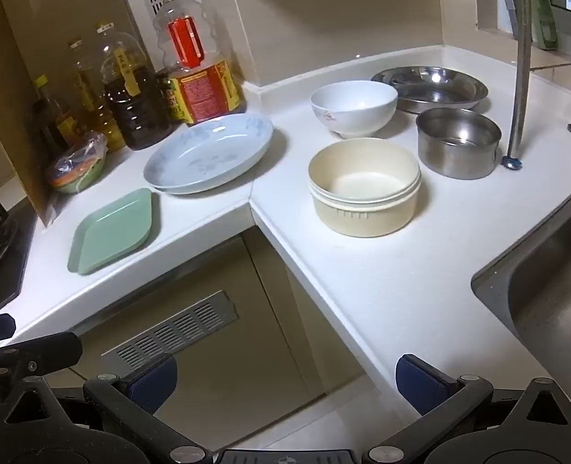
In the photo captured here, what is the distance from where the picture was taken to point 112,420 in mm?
63

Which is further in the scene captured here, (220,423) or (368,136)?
(220,423)

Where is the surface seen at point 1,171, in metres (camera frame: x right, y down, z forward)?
(-0.775, -0.200, 0.685)

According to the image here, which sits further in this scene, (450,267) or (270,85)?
(270,85)

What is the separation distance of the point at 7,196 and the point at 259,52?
771mm

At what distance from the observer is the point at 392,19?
0.59 m

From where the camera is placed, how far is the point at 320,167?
0.37 m

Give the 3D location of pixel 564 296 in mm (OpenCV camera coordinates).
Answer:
(399, 76, 359)

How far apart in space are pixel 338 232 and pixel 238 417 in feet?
2.20

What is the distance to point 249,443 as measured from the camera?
0.90 meters

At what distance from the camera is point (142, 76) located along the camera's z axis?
0.58 metres

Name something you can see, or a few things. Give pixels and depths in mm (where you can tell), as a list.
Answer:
- green square plate [113, 232]: 445 mm
- white flowered bowl [353, 107]
- shallow steel dish [430, 82]: 559 mm
- small steel bowl [457, 141]
- pale blue round plate [210, 152]: 527 mm
- steel sink [568, 279]: 381 mm

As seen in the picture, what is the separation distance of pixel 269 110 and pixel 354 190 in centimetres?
27.9

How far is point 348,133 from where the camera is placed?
0.46 metres

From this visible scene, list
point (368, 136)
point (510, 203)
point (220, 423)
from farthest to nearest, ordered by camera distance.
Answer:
point (220, 423) > point (368, 136) > point (510, 203)

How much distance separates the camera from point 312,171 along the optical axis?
13.95 inches

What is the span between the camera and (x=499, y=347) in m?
0.22

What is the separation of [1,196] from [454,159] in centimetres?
104.7
